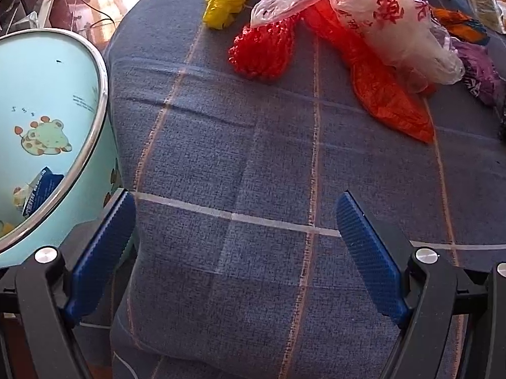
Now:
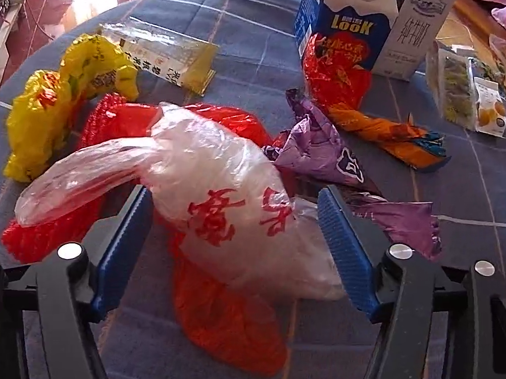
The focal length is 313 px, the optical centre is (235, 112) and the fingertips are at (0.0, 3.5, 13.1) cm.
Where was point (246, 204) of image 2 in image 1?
out of view
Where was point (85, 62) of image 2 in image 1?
out of view
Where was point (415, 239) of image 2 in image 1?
[483, 65]
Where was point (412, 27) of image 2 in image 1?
out of view
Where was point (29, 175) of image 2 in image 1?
[231, 17]
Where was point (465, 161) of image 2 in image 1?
[500, 48]
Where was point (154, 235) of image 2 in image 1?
[325, 58]
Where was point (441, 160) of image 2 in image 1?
[484, 37]
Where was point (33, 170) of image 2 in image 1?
[235, 12]
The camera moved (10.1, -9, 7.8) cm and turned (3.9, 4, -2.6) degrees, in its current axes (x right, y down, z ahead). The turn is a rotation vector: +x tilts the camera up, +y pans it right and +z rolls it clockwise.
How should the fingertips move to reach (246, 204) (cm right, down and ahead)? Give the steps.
In image 1: out of view, so can't triangulate
Estimated depth ≈ 10.7 cm
Right of the camera = (x - centre x) * depth / focal length = (246 - 235) * 10.7 / 313 = 0.4 cm
Down from the camera = (y - centre y) * depth / focal length = (204 - 112) * 10.7 / 313 = 3.1 cm
From the fingertips = (right, down, depth) - fingertips = (0.4, 3.1, 10.7) - (0.0, 3.5, 13.1) = (0.4, -0.4, -2.4) cm
Would closing now pinch that exact spot? yes
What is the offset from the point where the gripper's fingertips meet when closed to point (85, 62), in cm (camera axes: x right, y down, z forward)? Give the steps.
In image 1: out of view, so can't triangulate
Estimated depth ≈ 17.6 cm
Right of the camera ≈ -9.3 cm
Down from the camera ≈ -3.1 cm
From the fingertips = (right, down, depth) - fingertips = (-9.3, -3.1, 17.6) - (0.0, 3.5, 13.1) = (-9.3, -6.6, 4.5) cm
Would closing now pinch that exact spot? no
